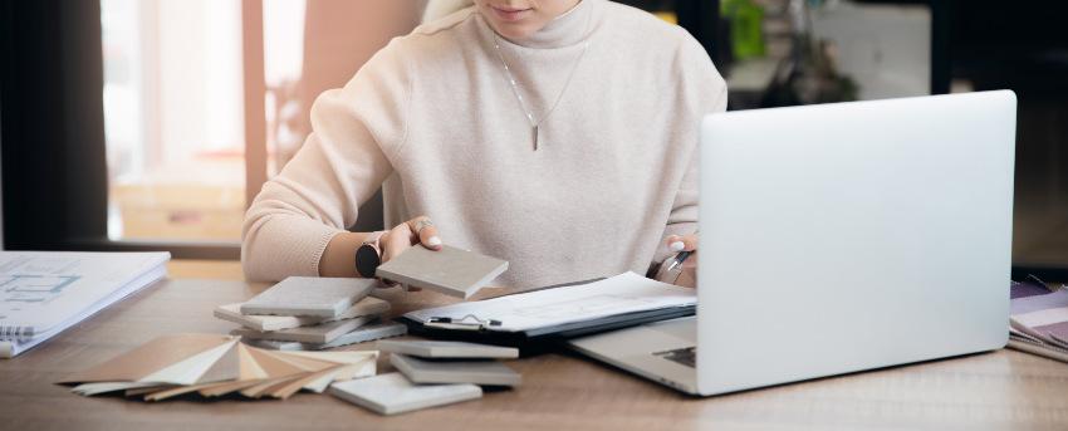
Checking: how far is the paper document located at 568,303 from my camera right now? [m] Use a full sentence.
The distance from the camera to the paper document located at 568,303 is 1.97m.
Along the viewing direction, how far away is the laptop located at 841,245? [m] Use a full sentence.
The depth of the laptop located at 841,245 is 1.75m.
what's the real distance the paper document located at 568,303 to the laptop located at 841,245
[m] Use a full sentence.
In the real scene, the paper document located at 568,303 and the laptop located at 841,245 are separated by 0.34m, point to point.
Of the surface at 441,158 and the clipboard located at 540,333, which is a longer way from the camera? Use a full sentence.
Comparing the surface at 441,158 with the clipboard located at 540,333, the object at greater depth is the surface at 441,158.
Need depth of the surface at 471,329 from the camera. [m] Use a full sentence.
Along the camera's viewing axis, the surface at 471,329 is 1.86m out.
Find the distance between the surface at 378,98 and the camera. [m] Use a full sentence.
Measured from the camera, the surface at 378,98 is 2.51m away.
Camera-to-surface at 937,336 range? [m] Use a full sentence.
From the viewpoint of this photo, the surface at 937,336 is 1.85m away.
